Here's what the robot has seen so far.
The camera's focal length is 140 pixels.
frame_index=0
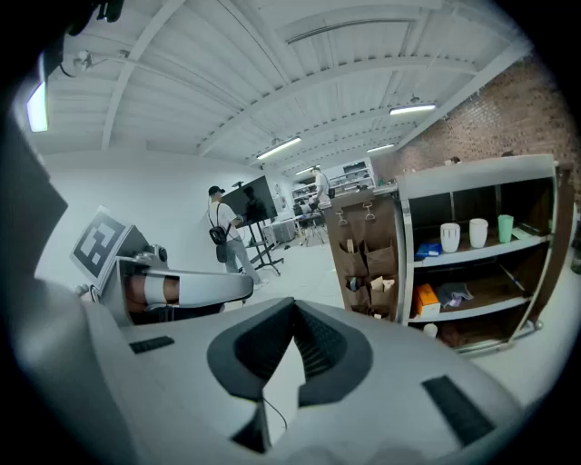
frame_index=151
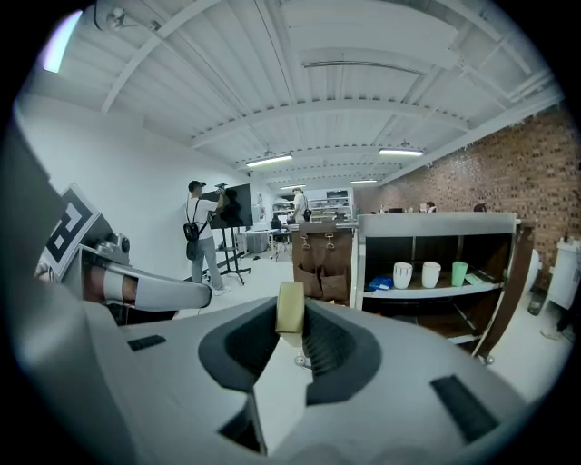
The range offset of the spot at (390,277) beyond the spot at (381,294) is 0.08 metres.
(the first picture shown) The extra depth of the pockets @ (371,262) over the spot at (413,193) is 0.13 metres.
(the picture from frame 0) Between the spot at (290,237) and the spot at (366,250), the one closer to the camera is the spot at (366,250).
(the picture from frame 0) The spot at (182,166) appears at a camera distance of 2.09 metres.
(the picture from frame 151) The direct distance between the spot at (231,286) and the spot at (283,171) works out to 3.92 metres.
